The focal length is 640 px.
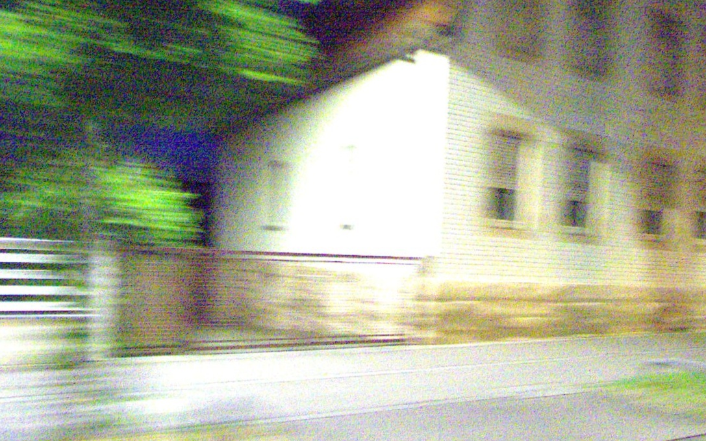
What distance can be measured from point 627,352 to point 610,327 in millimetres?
2808

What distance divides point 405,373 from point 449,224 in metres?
3.51

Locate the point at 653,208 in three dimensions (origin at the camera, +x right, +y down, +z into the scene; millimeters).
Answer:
(6327, -241, 13281)

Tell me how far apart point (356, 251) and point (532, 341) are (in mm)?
3623

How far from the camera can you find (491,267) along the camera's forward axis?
10818 mm

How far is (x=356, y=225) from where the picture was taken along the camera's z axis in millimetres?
11949

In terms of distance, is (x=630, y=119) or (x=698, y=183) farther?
(x=698, y=183)

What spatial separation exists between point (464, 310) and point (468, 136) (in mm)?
2764

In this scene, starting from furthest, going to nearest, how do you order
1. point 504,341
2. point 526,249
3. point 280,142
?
point 280,142 → point 526,249 → point 504,341

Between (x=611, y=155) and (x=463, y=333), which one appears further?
(x=611, y=155)

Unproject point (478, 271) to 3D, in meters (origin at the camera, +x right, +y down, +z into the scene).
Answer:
(2.12, 0.82, 10.65)

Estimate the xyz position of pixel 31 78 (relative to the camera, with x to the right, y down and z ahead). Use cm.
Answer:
(-183, -78, 378)

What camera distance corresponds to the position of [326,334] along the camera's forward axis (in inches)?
430

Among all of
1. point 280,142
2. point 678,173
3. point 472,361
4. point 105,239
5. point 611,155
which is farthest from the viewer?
point 280,142

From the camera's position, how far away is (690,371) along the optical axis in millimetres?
7690

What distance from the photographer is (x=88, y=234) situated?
3.94 m

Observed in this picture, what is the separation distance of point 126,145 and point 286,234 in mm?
10641

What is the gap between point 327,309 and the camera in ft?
41.6

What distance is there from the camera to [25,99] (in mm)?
3953

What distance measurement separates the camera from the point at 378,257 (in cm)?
1121

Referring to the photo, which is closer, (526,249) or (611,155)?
(526,249)

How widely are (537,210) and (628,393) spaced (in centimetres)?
502

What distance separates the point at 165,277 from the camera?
8274 mm
